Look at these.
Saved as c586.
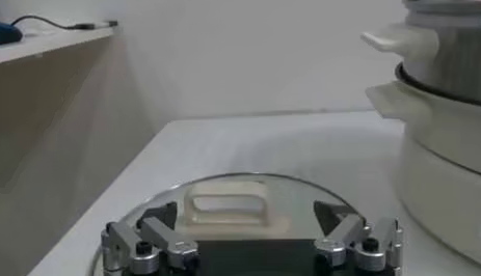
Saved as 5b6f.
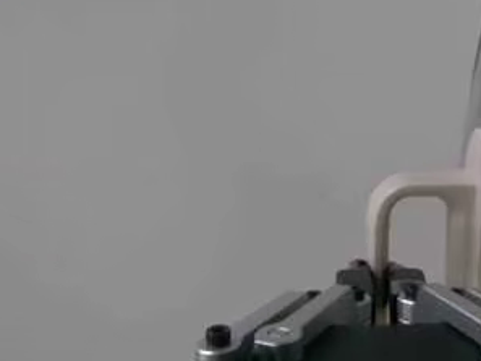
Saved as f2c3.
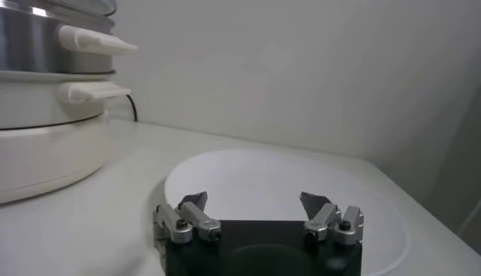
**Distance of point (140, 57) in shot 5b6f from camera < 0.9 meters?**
yes

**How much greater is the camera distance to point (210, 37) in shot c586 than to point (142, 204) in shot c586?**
0.230 meters

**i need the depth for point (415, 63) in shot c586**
0.313 meters

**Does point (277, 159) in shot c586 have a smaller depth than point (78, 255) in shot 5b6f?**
yes

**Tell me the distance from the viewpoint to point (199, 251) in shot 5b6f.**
0.603 meters

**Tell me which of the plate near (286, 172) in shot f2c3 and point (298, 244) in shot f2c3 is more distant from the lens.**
the plate near (286, 172) in shot f2c3

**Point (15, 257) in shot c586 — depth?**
0.968 meters

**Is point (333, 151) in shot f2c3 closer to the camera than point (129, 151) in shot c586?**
yes

